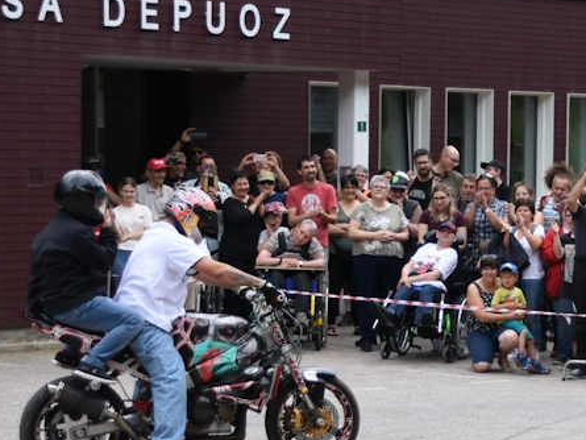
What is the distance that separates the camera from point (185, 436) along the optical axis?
426 inches

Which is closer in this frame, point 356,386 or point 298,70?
point 356,386

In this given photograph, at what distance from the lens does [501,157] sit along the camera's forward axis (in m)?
27.7

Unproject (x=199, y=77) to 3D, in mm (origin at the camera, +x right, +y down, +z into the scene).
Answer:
(-1496, -2301, 25701)

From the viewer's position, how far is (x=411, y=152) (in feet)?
89.5

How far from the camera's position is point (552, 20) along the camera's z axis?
2801 centimetres

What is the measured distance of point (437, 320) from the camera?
1824 centimetres

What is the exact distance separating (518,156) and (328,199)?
9043 mm

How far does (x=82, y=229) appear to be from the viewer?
1069 centimetres

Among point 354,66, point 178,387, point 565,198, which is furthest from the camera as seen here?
point 354,66

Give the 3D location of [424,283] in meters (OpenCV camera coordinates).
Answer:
(1.53, 0.75, 18.35)

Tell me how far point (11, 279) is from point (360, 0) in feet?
22.1

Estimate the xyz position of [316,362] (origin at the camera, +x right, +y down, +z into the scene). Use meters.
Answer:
(0.27, 1.61, 17.76)

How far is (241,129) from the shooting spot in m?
25.8

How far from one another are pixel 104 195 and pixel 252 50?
1149cm

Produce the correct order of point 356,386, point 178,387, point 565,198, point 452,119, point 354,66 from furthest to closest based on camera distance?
point 452,119
point 354,66
point 565,198
point 356,386
point 178,387

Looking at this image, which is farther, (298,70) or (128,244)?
(298,70)

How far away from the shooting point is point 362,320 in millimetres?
19367

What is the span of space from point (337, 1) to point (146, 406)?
12.9 meters

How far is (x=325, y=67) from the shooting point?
2290 cm

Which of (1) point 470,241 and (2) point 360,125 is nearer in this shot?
(1) point 470,241

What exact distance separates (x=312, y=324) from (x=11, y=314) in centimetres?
383

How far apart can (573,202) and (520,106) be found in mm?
10925
